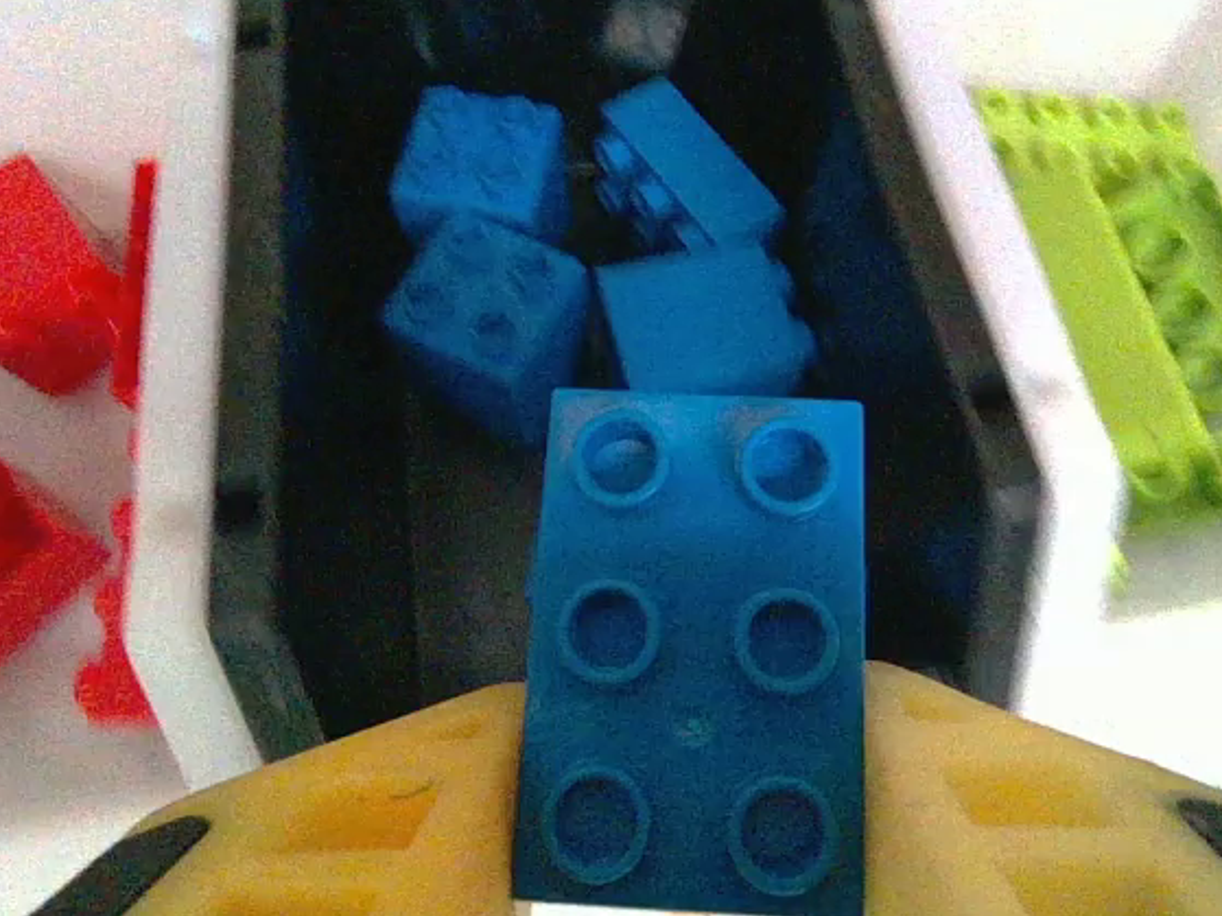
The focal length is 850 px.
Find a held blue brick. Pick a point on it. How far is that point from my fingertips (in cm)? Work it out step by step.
Where the fingertips would meet: at (688, 717), depth ≈ 9.4 cm
Held blue brick: at (694, 635), depth ≈ 8.1 cm
Forward = object depth - fingertip depth = 8.1 - 9.4 = -1.3 cm
Right of the fingertips ≈ 0.0 cm
Down from the fingertips ≈ -1.3 cm
Total distance = √(forward² + right² + down²) = √((-1.3)² + 0.0² + (-1.3)²) = 1.8 cm
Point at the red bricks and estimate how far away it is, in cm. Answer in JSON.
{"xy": [31, 274], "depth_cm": 18.3}
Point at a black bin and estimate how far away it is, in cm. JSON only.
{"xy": [261, 449], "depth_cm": 12.3}
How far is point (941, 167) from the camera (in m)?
0.148
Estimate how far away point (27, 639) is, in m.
0.179
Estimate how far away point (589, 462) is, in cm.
8.5
